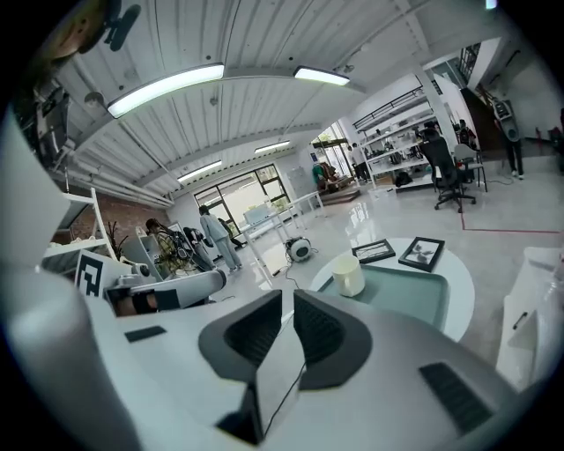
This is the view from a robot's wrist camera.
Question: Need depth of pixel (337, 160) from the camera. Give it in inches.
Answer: 210 in.

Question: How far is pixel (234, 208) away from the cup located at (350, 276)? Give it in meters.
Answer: 5.09 m.

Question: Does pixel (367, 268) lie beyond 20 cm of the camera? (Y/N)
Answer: Y.

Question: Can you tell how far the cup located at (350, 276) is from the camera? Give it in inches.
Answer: 12 in.

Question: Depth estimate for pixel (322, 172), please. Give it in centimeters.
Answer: 548 cm.

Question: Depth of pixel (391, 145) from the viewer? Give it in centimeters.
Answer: 237 cm.

